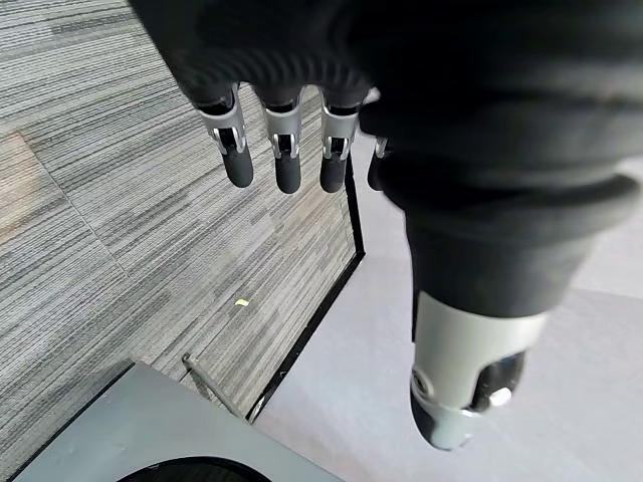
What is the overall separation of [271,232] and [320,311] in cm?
50.3

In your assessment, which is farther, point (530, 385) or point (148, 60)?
point (530, 385)

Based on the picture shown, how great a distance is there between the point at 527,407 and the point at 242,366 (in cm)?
90.2

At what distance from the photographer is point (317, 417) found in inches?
41.00

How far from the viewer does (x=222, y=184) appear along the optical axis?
82.7cm

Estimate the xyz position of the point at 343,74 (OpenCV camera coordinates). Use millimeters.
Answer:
(4, -43, 73)

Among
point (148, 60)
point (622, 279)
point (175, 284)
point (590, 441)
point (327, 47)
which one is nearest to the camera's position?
point (327, 47)

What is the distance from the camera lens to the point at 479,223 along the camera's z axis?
2.36 inches

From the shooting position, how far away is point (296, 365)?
1200 millimetres

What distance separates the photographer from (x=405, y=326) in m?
1.268

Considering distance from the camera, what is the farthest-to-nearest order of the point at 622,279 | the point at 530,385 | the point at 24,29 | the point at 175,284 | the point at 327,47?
the point at 622,279 > the point at 530,385 > the point at 175,284 > the point at 24,29 > the point at 327,47

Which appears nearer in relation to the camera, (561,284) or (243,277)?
(561,284)

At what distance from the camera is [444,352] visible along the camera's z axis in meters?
0.110

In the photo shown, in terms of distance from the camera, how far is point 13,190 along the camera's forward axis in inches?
18.87

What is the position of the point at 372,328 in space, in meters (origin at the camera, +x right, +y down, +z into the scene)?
(0.182, 0.286, 1.282)

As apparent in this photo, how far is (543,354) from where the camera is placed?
3.603 feet

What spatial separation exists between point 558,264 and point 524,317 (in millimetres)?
24

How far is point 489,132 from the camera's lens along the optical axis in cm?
5.0

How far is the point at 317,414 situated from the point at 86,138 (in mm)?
967

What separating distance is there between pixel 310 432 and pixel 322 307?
51.8 cm

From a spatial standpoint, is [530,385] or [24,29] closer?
[24,29]

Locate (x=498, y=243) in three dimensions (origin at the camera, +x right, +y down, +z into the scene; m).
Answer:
(0.034, -0.003, 0.063)

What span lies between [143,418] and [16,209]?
15.75 inches
